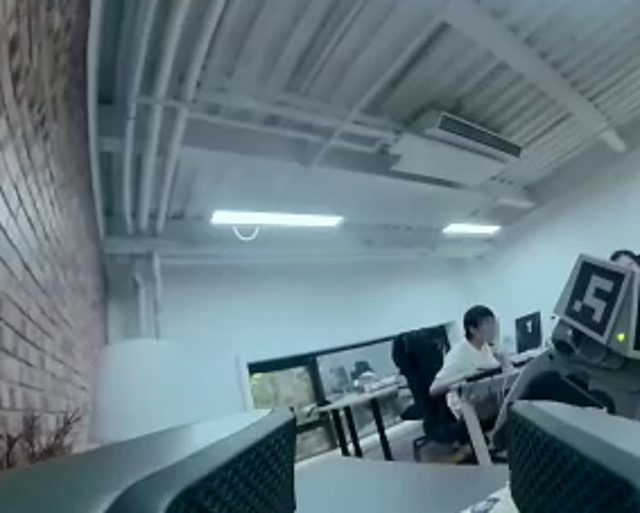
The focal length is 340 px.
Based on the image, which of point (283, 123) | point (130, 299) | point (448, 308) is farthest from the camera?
point (448, 308)

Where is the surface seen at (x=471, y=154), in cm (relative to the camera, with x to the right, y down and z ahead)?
(143.8, -98.4, 296.7)

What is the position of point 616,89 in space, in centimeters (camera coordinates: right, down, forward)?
(314.7, -182.1, 256.2)

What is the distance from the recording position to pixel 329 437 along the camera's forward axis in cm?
395.1

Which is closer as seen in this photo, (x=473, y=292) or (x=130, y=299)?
(x=130, y=299)

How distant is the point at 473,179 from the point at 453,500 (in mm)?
3580

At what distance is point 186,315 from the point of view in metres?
3.68

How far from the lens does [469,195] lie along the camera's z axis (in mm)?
3955

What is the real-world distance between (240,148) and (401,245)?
2587mm

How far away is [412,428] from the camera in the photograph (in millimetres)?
3821

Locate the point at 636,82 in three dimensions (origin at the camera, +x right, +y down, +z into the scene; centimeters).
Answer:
(337.9, -190.3, 243.5)

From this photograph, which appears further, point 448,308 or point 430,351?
point 448,308

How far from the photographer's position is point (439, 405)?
2137mm

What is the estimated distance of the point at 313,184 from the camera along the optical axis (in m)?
3.49

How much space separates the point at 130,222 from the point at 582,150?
5.53 m

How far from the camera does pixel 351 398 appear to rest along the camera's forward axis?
3.01m

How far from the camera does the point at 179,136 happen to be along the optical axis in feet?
7.07

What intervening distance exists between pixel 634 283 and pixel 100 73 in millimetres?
2827

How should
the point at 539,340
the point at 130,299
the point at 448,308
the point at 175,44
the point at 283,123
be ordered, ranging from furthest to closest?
the point at 448,308, the point at 130,299, the point at 283,123, the point at 539,340, the point at 175,44

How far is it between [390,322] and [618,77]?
4.03 m

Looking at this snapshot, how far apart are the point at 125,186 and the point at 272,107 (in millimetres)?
1242

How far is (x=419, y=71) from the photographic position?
2357mm

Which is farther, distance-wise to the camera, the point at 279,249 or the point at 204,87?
the point at 279,249
